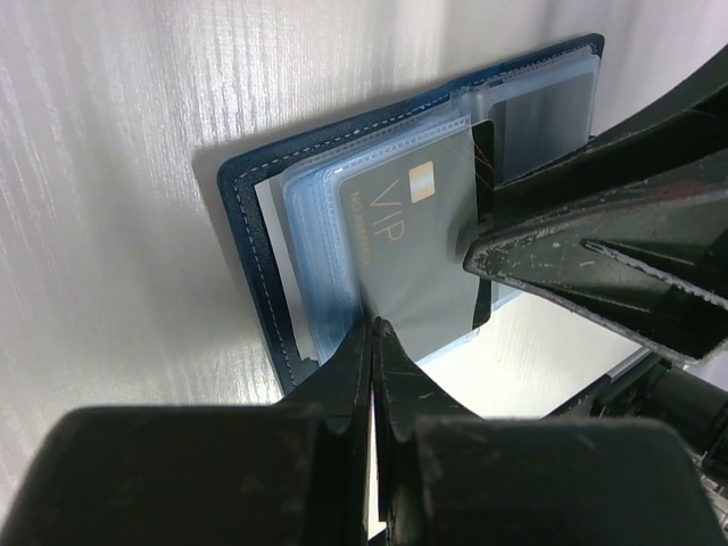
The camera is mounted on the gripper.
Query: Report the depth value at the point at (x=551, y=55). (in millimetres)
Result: 157 millimetres.
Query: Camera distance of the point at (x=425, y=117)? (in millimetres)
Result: 130 millimetres.
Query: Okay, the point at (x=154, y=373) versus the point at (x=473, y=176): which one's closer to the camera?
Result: The point at (x=154, y=373).
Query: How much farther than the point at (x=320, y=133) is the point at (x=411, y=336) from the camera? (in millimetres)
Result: 46 millimetres.
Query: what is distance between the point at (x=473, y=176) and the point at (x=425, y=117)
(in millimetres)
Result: 26 millimetres.
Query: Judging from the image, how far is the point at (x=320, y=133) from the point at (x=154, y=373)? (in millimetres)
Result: 76 millimetres.
